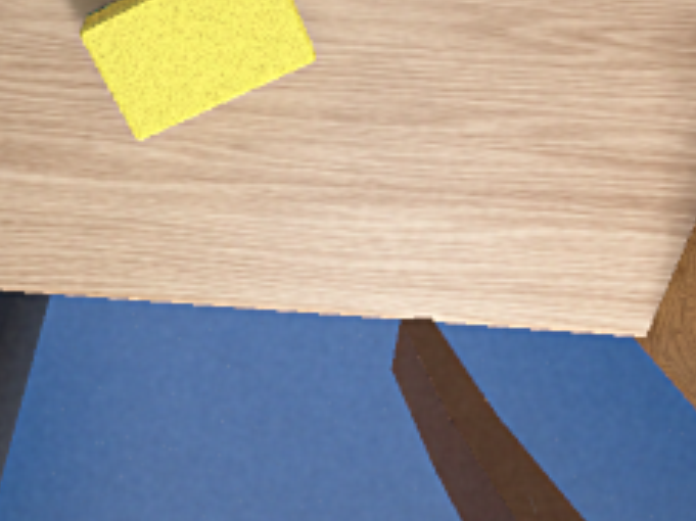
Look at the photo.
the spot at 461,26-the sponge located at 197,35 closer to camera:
sponge located at 197,35
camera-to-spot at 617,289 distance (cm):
58.0
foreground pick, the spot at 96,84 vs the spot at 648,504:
spot at 96,84
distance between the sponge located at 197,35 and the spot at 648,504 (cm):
193.6
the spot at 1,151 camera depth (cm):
43.7
